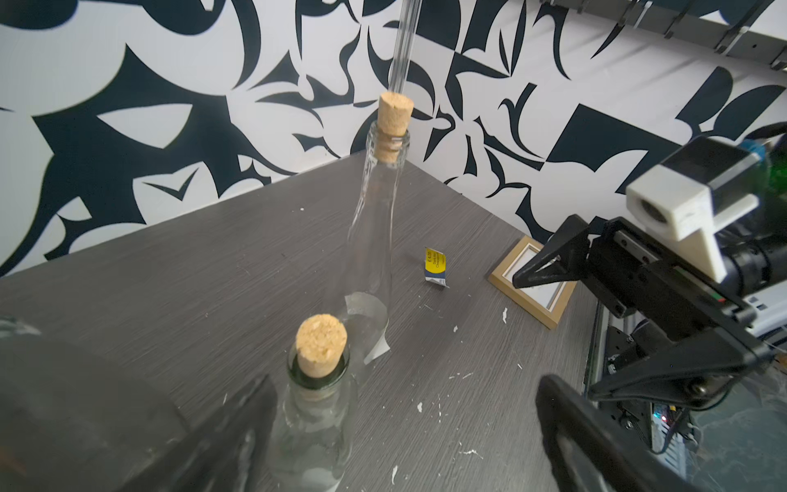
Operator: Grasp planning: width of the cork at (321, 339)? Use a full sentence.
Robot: The width of the cork at (321, 339) is 2.1 cm.
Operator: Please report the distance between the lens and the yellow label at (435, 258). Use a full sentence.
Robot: Along the camera's viewing axis, the yellow label at (435, 258) is 55.0 cm out.
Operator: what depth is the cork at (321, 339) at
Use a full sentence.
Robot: In this image, the depth of the cork at (321, 339) is roughly 12.2 cm.
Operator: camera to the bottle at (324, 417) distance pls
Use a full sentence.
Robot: The distance from the camera to the bottle at (324, 417) is 14.5 cm.
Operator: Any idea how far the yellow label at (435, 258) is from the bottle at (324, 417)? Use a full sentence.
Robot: The segment joining the yellow label at (435, 258) and the bottle at (324, 417) has a length of 42.2 cm.
